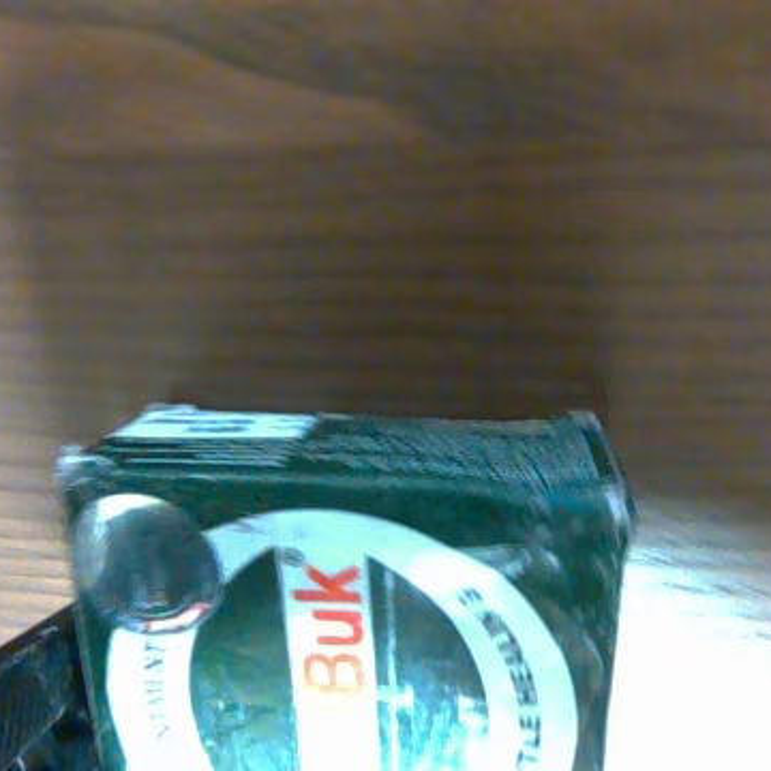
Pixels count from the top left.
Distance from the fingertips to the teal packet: 1 in.
